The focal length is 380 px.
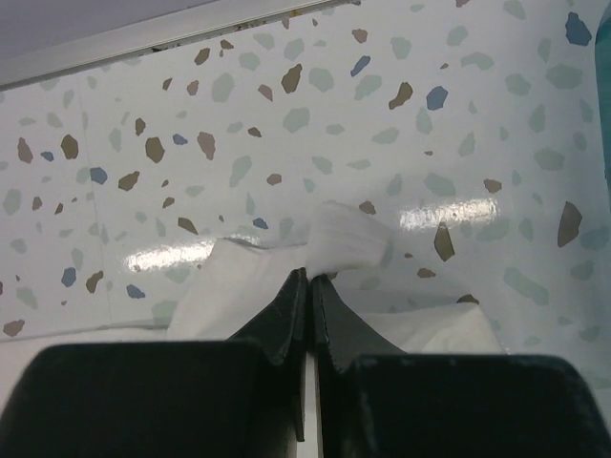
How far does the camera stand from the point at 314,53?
0.25 metres

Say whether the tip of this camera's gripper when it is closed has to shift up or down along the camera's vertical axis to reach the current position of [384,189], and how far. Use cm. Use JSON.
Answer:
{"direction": "up", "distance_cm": 4.7}

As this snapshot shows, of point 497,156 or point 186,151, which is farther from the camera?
point 186,151

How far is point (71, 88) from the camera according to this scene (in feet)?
0.92

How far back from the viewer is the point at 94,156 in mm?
277

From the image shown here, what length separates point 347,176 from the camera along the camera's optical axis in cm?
24.7

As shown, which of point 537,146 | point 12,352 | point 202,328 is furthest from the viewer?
point 12,352

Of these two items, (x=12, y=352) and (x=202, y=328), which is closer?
(x=202, y=328)

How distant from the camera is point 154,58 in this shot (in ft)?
0.88

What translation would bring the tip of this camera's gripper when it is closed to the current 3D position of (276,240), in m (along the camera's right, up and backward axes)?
(-0.024, 0.014, -0.106)

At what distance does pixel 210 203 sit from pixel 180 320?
0.276ft

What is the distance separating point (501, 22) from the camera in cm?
23.0

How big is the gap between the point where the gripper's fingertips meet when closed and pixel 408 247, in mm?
112

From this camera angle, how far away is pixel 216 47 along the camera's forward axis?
26.0 cm

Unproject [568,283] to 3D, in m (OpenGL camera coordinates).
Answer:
(0.156, -0.030, -0.227)

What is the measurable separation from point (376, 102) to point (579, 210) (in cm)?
14.1

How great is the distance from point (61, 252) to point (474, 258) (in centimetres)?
29.7

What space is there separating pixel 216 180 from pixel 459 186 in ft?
0.53

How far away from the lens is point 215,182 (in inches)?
10.31

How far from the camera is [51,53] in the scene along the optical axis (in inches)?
11.16

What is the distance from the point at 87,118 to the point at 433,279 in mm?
274

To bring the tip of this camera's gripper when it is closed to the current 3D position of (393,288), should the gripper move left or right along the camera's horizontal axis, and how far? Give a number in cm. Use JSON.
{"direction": "right", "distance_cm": 5.4}

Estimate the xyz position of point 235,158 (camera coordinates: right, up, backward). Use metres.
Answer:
(-0.054, 0.053, -0.259)

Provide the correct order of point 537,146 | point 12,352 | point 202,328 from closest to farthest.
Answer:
1. point 537,146
2. point 202,328
3. point 12,352

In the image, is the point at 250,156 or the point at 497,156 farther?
the point at 250,156

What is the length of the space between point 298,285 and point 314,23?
0.660 feet

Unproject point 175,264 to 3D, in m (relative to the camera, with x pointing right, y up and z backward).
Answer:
(-0.099, -0.021, -0.268)
